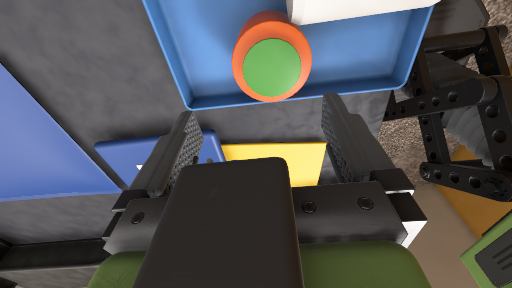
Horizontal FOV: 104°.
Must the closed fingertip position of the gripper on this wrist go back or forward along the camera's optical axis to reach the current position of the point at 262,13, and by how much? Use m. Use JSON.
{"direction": "forward", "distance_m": 0.098}

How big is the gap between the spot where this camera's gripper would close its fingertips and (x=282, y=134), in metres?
0.270

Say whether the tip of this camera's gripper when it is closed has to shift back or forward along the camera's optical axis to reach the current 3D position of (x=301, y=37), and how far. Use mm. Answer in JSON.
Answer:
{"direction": "forward", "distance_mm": 65}

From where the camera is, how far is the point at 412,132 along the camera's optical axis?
1.327m

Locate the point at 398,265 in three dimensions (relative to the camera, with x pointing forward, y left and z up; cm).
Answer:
(5.1, -3.5, -3.0)

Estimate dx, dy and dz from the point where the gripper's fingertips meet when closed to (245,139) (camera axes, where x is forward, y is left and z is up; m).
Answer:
(0.276, 0.024, -0.010)

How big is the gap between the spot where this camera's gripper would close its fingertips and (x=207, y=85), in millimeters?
223

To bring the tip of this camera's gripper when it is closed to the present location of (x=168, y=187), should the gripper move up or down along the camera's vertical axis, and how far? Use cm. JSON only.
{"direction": "down", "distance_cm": 4.4}

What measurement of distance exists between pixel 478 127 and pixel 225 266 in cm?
63.6

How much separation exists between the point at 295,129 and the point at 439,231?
1650 mm

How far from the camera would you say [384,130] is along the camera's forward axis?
1322 millimetres

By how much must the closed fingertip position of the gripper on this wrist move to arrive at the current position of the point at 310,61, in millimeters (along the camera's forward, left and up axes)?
(82, -62, 77)

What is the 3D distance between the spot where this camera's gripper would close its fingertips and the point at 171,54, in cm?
21.3

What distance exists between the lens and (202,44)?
305mm

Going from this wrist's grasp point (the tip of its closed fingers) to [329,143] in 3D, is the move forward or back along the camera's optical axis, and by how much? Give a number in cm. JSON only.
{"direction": "back", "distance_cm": 2.1}

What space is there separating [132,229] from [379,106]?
0.418 metres

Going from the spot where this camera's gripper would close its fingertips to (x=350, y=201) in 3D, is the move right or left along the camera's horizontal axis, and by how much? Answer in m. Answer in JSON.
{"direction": "right", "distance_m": 0.029}

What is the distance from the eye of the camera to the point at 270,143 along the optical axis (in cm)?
42.3

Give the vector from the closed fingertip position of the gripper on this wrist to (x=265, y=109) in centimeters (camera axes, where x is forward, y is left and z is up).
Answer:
(22.7, -1.6, 4.5)

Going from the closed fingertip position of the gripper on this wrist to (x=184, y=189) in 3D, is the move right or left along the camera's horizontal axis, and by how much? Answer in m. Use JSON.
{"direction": "left", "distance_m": 0.020}
